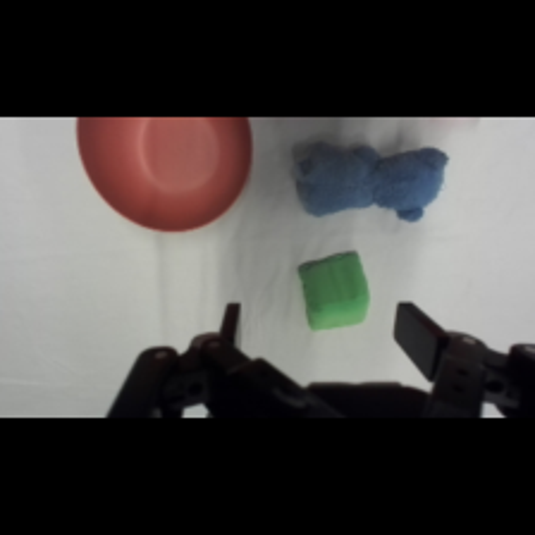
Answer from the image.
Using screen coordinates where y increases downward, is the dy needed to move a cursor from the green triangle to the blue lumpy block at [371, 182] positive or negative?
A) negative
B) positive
A)

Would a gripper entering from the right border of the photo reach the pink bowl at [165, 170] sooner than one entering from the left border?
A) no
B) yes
A)

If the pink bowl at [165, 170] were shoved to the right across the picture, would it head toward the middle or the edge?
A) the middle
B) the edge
A)

